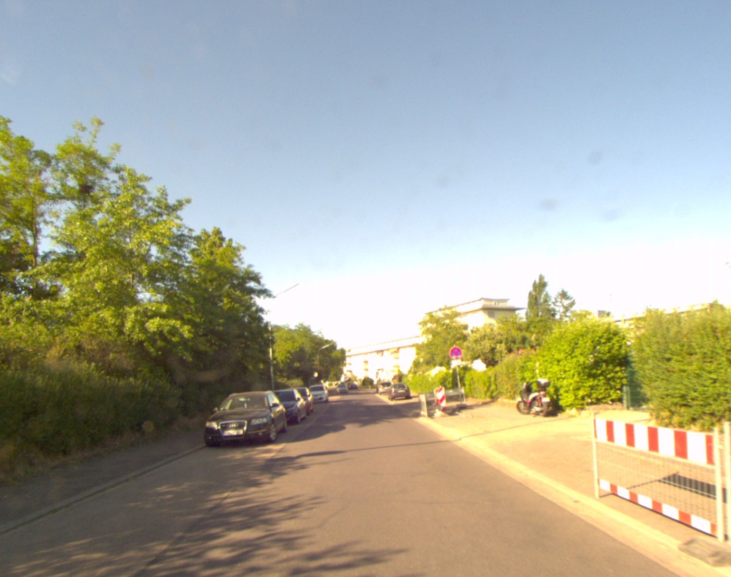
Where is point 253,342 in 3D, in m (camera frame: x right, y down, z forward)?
(-5.98, 2.90, 25.20)

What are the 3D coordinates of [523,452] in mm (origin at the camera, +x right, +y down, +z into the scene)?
(3125, 3242, 9163)

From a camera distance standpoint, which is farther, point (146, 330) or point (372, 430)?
point (146, 330)

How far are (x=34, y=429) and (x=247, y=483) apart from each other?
14.2ft

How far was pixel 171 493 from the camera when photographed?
736 centimetres

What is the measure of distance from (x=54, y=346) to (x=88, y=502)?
7544 mm

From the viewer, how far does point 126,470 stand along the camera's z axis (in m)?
9.56

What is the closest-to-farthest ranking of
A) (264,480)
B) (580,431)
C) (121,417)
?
(264,480), (580,431), (121,417)

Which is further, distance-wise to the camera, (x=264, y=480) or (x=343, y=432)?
(x=343, y=432)

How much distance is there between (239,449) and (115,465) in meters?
3.32

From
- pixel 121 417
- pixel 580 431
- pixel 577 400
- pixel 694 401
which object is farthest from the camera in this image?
pixel 577 400

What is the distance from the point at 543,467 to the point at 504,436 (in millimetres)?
3897

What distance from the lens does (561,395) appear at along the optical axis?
50.8 feet

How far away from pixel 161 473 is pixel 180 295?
8456 mm

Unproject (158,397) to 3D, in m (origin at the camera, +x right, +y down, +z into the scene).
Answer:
(-6.57, 3.41, 14.57)

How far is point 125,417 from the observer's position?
12251 millimetres

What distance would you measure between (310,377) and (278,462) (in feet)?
172

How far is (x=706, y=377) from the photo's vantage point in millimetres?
9068

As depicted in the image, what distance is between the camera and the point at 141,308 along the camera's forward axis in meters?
15.4

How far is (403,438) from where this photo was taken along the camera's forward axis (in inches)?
500

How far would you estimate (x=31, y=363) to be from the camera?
1058 cm

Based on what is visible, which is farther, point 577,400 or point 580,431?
point 577,400

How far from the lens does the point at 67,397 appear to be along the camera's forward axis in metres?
9.96
